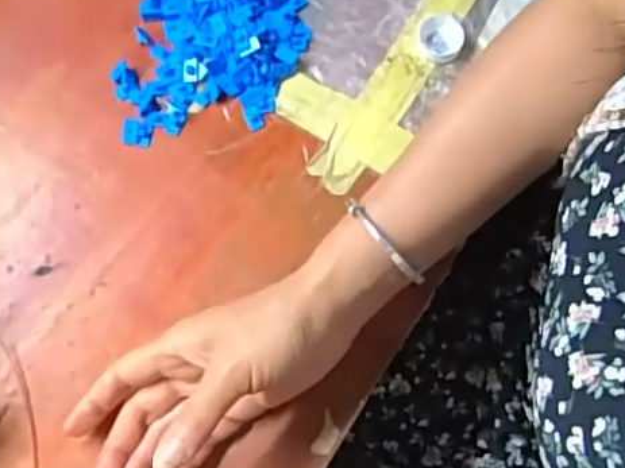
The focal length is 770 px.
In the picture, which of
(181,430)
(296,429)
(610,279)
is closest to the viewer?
(610,279)

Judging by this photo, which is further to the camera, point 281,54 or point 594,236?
point 281,54

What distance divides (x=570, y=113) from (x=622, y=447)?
0.613ft

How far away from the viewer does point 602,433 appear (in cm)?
29.2

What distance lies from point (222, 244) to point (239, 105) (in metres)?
0.095

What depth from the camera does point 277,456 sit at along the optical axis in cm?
43.8

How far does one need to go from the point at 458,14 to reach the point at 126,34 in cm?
23.0

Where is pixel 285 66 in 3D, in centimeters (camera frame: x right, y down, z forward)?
(-1.8, -11.2, 50.9)

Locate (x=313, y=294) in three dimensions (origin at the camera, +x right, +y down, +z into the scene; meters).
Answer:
(0.001, 0.030, 0.391)

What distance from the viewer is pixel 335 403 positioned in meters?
0.446

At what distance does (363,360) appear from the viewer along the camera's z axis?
17.72 inches

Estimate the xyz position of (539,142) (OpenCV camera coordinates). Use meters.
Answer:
(0.122, -0.050, 0.407)

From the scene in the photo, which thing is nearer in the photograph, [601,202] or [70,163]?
[601,202]

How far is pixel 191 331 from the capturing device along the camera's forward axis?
405 mm

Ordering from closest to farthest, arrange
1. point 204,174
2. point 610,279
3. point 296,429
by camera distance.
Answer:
point 610,279
point 296,429
point 204,174

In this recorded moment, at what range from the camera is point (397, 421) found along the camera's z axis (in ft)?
1.770

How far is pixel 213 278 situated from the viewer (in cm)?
46.6

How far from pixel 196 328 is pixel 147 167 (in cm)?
13.6

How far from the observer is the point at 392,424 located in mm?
541

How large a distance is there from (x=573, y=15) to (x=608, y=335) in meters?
0.182

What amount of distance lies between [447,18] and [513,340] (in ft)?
0.741

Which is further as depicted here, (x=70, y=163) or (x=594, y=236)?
(x=70, y=163)

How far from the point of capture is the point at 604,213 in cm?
31.8
